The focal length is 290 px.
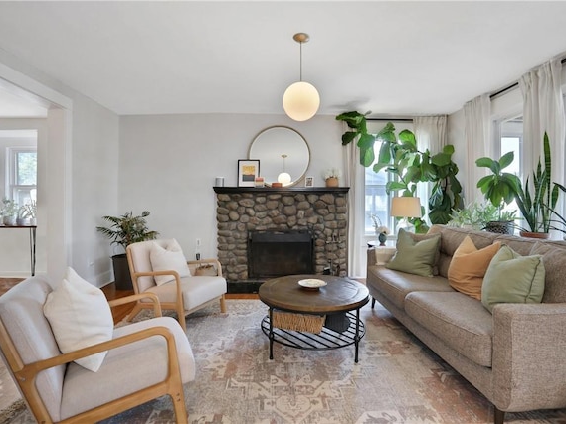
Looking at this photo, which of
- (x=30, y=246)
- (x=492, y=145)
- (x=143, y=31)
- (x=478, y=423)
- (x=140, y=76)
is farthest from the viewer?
(x=30, y=246)

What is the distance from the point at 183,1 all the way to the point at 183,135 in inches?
111

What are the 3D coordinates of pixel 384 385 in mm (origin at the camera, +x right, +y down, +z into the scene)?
(658, 1130, 1901)

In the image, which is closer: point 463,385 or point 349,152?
point 463,385

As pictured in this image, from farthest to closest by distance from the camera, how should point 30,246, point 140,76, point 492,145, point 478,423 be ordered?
point 30,246 > point 492,145 > point 140,76 > point 478,423

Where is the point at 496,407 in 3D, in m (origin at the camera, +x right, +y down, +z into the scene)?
(1.11, 1.02, 1.52)

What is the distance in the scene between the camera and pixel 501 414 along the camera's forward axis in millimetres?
1509

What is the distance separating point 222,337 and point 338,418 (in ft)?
4.27

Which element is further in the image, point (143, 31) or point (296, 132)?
point (296, 132)

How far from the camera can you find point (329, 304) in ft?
6.88

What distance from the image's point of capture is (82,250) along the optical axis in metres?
3.91

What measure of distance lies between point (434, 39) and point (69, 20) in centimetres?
303

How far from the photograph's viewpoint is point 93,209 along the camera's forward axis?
413 cm

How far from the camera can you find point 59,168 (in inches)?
140

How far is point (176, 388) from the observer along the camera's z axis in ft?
4.81

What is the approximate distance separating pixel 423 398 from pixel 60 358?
1939mm

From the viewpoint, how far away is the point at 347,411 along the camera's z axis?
166cm

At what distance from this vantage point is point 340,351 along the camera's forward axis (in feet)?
7.71

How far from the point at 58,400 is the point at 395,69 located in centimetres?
374

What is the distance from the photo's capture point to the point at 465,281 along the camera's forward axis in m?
2.30

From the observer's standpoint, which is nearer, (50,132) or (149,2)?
(149,2)

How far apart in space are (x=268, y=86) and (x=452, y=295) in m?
2.97

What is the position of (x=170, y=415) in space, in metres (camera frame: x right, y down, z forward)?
(-0.63, 1.15, 1.65)
